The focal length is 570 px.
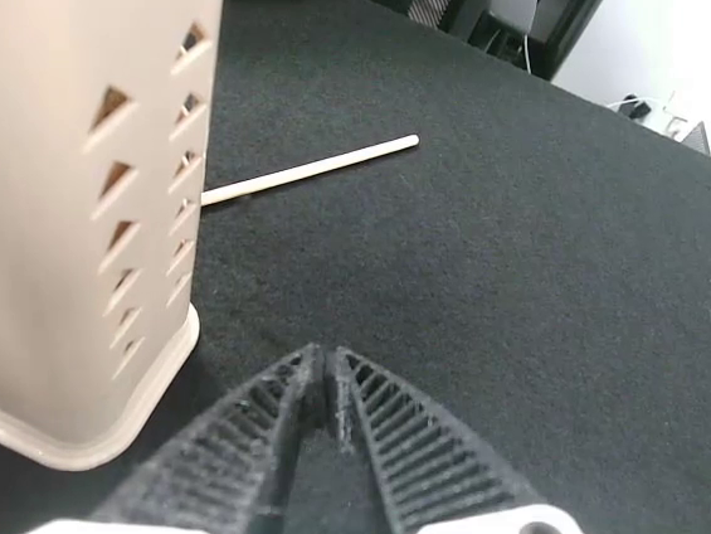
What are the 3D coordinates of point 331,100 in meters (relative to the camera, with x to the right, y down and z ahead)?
(-0.013, -0.094, 0.322)

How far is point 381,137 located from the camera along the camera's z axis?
0.314m

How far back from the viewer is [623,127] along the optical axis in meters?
0.393

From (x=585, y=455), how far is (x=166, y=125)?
19.6cm

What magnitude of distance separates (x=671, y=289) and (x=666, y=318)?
23 mm

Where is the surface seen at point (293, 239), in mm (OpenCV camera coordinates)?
(-27, -12, 251)

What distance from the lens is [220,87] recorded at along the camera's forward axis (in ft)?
0.993

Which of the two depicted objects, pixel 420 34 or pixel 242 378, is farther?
pixel 420 34

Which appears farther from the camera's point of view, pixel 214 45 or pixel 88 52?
pixel 214 45

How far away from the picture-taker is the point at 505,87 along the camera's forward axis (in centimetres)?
38.4

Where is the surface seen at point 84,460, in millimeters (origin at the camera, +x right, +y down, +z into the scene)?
(-80, 57, 172)

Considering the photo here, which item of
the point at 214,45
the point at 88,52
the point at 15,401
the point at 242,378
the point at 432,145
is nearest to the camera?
the point at 88,52

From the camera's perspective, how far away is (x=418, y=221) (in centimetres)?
28.1

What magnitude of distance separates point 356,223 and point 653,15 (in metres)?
1.397

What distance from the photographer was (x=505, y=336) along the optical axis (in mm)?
249

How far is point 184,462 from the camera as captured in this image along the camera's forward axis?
9.4 centimetres

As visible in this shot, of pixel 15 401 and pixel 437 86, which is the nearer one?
pixel 15 401

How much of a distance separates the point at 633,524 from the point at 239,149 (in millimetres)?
229

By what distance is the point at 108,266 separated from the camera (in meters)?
0.117

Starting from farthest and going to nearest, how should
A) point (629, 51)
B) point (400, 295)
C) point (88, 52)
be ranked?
point (629, 51) > point (400, 295) > point (88, 52)

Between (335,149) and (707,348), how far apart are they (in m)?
0.210

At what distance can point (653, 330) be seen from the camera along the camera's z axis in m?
0.277

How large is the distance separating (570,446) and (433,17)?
0.493 meters
